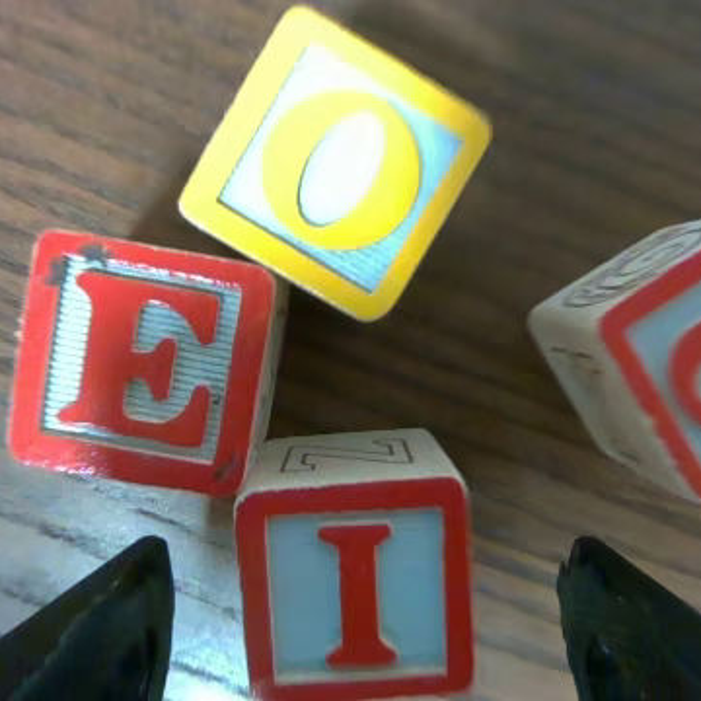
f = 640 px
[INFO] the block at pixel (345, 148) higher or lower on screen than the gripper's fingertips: higher
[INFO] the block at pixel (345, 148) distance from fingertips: 61mm
